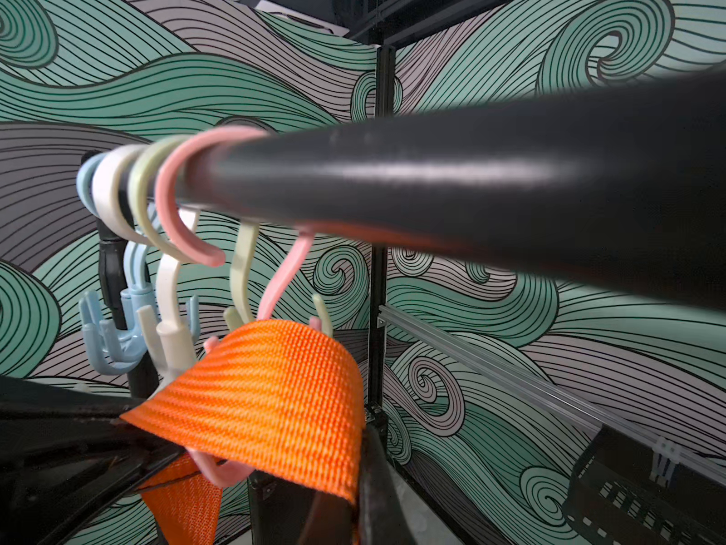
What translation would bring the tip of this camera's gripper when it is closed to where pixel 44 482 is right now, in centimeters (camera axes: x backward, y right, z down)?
(-0.6, -10.7, 1.8)

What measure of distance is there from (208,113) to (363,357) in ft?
2.09

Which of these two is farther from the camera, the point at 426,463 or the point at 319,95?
the point at 426,463

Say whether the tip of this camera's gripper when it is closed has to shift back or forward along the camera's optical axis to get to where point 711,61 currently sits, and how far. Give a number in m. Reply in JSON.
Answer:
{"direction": "forward", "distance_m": 0.239}

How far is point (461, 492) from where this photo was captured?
693 mm

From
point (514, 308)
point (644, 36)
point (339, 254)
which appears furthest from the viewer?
point (339, 254)

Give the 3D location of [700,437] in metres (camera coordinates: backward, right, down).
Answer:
(-0.389, 0.409, 0.187)

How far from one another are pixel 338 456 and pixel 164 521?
135mm

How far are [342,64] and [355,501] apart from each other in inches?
27.58

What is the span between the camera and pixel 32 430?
0.302ft

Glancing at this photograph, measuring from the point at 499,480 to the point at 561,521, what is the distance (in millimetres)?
106

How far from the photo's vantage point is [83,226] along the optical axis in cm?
41.6

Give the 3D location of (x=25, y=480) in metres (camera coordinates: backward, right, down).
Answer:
(-0.096, -0.111, 0.063)

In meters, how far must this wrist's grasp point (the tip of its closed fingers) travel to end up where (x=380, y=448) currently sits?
0.01

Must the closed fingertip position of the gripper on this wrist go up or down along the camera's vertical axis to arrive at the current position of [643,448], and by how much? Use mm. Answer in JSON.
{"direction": "down", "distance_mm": 157}

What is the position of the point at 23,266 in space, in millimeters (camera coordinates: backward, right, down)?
(-388, -455, -7)

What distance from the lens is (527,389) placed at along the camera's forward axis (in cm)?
52.2

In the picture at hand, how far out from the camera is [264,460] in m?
0.07

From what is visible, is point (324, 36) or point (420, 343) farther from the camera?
point (420, 343)

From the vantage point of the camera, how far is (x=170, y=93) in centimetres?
44.4

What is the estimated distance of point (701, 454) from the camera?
1.279ft

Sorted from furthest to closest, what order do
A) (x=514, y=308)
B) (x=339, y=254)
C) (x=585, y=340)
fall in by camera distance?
(x=339, y=254) → (x=514, y=308) → (x=585, y=340)

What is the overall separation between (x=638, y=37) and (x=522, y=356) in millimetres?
437

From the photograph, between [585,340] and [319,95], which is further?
[319,95]

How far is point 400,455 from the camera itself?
2.759 feet

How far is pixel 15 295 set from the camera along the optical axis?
1.277 feet

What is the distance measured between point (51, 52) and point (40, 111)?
69 millimetres
